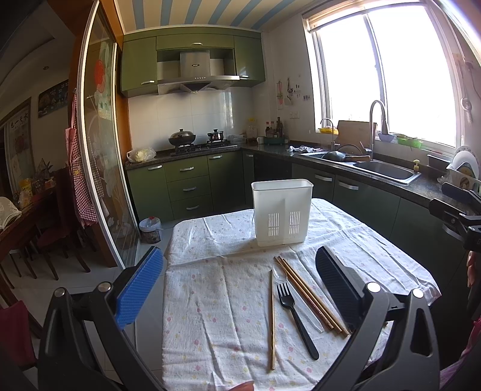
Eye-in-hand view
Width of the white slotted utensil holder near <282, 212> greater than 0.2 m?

No.

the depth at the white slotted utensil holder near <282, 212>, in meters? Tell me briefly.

The distance from the camera to the white slotted utensil holder near <282, 212> is 0.426 m.

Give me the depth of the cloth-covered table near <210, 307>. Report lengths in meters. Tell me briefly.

Relative to the camera, the cloth-covered table near <210, 307> sits at a depth of 0.295 m.

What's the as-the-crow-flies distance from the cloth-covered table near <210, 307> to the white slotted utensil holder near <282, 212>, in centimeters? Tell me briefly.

The cloth-covered table near <210, 307> and the white slotted utensil holder near <282, 212> are 26.2 cm apart.

